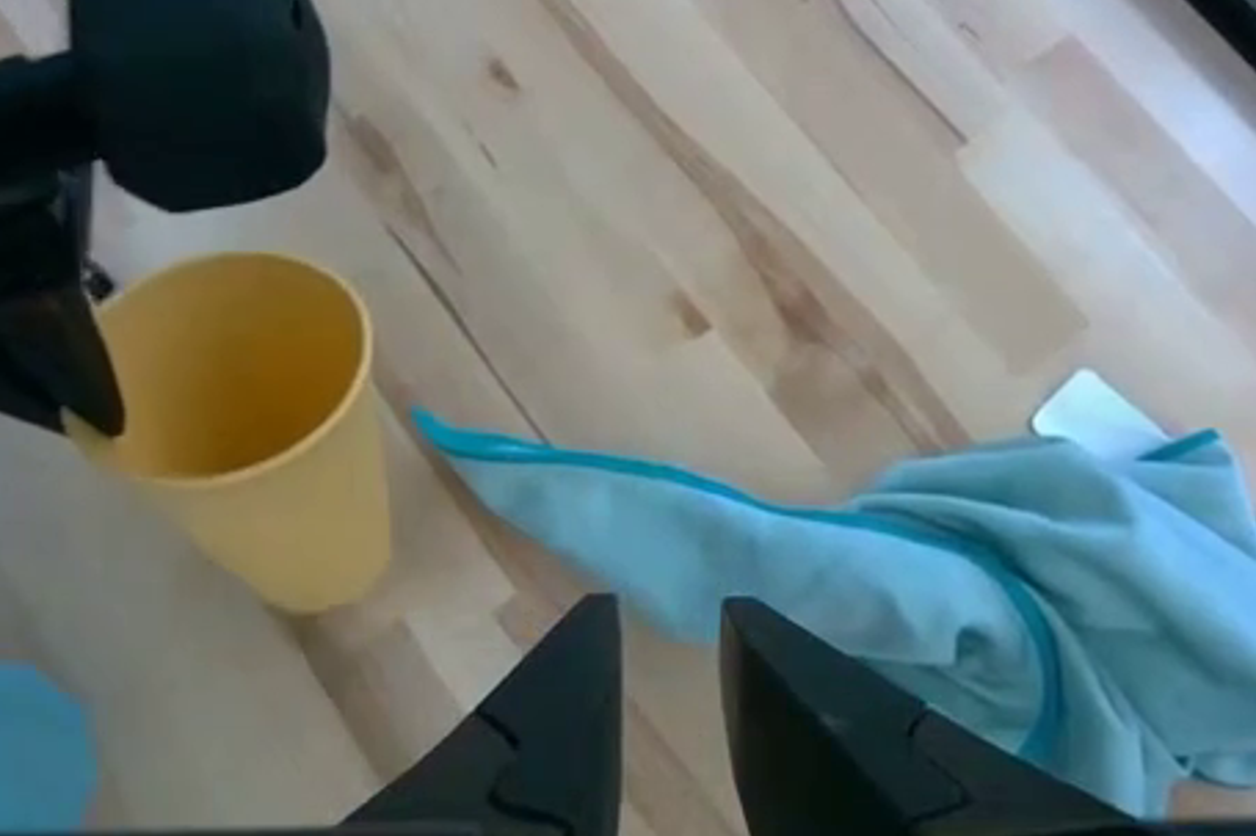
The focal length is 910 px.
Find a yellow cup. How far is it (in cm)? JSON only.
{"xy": [238, 332], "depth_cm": 27.4}
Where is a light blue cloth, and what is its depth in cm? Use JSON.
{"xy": [1066, 589], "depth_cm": 32.5}
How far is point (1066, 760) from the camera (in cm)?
33.1
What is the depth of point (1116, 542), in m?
0.309
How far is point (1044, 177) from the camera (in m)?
0.398
